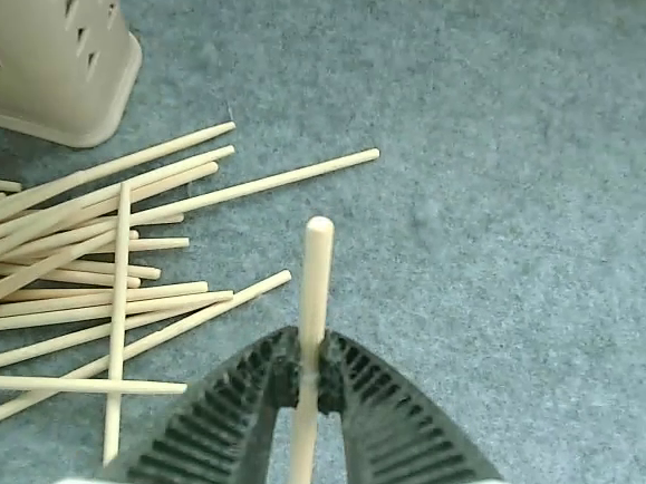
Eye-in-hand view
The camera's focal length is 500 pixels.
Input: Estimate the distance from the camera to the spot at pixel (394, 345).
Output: About 254mm from the camera.
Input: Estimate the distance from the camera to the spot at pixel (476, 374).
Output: About 259mm from the camera.
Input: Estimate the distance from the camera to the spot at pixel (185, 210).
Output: About 247mm from the camera.
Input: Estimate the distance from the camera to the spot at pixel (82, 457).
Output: About 218mm from the camera.
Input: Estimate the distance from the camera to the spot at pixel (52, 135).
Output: About 246mm from the camera.
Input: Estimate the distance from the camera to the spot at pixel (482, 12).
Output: About 324mm from the camera.
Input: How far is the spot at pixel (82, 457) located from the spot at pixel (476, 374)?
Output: Approximately 189mm.
